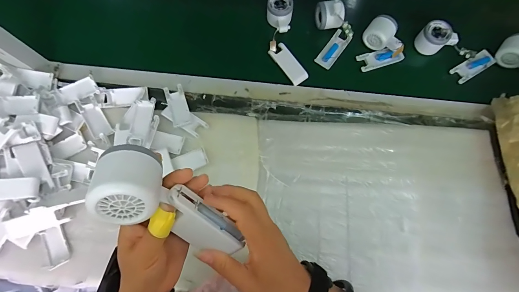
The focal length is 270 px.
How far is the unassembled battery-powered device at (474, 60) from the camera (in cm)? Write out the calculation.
Edge pixels: (423, 28), (480, 72)
Real size ≈ 16.4 cm
Size in the image = √((480 − 423)² + (72 − 28)²) = 72 px
Depth = focal length × real size / size in the image = 270 × 16.4 / 72 = 61.5 cm
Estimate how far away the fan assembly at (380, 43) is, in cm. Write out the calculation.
Edge pixels: (376, 16), (391, 64)
Real size ≈ 11.2 cm
Size in the image = √((391 − 376)² + (64 − 16)²) = 50 px
Depth = focal length × real size / size in the image = 270 × 11.2 / 50 = 60.5 cm
